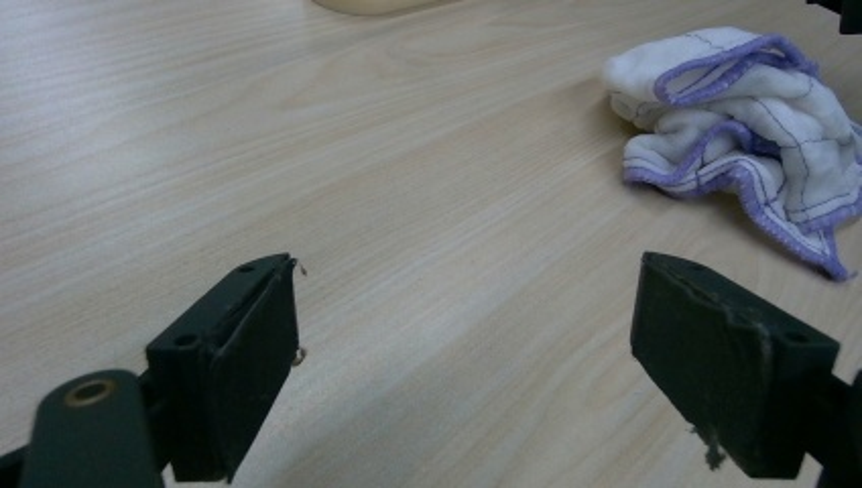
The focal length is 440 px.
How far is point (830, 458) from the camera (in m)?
0.06
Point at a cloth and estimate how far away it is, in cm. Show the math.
Location: (743, 123)
Opposite edges: (717, 190), (787, 41)
Size in the image = √((787 - 717)² + (190 - 41)²) = 165 px
Physical size ≈ 6.8 cm
Distance = focal length × physical size / size in the image = 440 × 6.8 / 165 = 18.1 cm
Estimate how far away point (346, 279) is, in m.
0.15
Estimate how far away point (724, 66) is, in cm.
19.2
